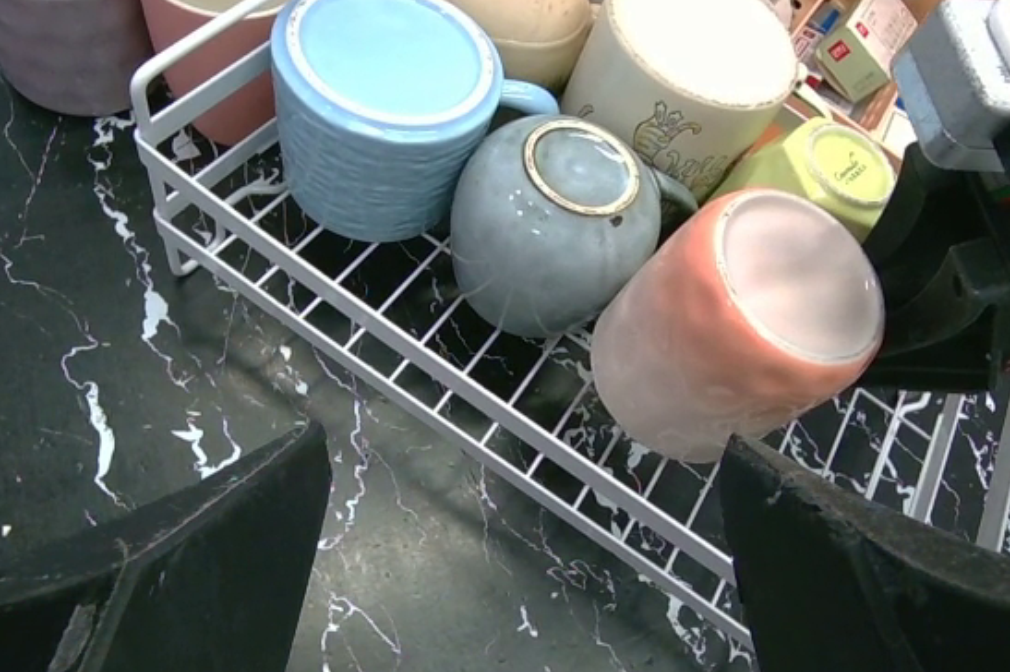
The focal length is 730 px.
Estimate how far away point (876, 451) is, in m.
0.459
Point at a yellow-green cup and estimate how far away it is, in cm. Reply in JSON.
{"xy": [824, 163], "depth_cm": 32.4}
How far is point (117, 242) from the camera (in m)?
0.379
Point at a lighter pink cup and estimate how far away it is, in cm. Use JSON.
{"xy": [750, 320], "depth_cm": 23.9}
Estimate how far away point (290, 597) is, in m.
0.127
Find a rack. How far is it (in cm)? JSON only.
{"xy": [606, 486], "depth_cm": 27.9}
